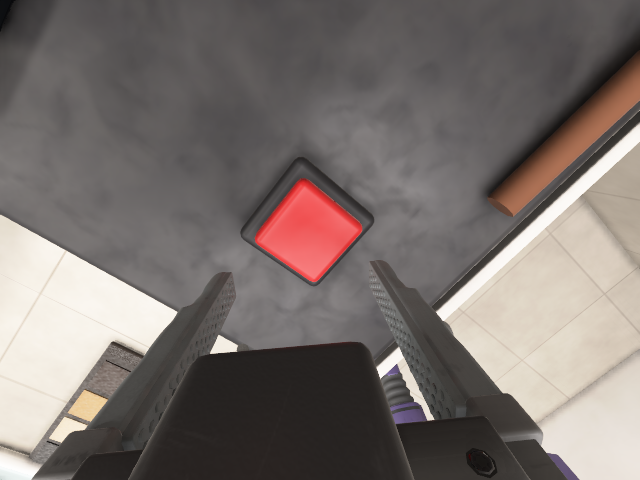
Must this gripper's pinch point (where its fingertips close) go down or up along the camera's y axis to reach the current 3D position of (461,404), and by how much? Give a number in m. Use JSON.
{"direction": "down", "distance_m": 0.019}

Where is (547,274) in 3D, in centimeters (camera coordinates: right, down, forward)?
(115.2, 17.5, 139.2)

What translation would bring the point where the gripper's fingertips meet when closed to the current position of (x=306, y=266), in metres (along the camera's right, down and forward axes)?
(0.002, -0.006, 0.019)

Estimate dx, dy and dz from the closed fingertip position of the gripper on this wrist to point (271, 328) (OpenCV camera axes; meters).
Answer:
(-0.031, 0.052, 0.068)

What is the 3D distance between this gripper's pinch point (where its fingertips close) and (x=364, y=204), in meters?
0.076

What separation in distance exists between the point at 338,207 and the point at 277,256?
52 mm

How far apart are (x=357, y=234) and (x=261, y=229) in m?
0.063

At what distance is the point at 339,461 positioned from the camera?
30mm

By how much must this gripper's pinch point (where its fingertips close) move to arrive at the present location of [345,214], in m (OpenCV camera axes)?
(0.027, -0.040, 0.011)

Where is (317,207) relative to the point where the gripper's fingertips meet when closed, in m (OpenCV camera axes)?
(0.009, -0.044, 0.006)

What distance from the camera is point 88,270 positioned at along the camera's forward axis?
1182 mm

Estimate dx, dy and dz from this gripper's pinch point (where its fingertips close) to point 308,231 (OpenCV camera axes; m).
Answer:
(0.003, -0.029, 0.011)

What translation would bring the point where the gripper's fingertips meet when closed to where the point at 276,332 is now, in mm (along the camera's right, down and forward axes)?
(-27, 56, 70)

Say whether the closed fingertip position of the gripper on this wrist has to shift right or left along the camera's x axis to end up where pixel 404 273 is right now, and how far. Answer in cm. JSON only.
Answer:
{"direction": "right", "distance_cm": 8.1}

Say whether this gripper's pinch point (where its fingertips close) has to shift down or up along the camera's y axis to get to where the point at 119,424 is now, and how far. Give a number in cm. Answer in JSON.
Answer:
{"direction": "down", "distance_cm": 2.4}

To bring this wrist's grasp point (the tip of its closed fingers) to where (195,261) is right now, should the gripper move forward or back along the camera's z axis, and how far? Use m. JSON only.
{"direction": "forward", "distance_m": 0.041}

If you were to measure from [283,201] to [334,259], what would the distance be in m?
0.052

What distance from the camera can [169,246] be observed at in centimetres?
20.2

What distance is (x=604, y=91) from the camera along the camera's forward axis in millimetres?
175

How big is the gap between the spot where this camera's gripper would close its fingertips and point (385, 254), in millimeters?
83
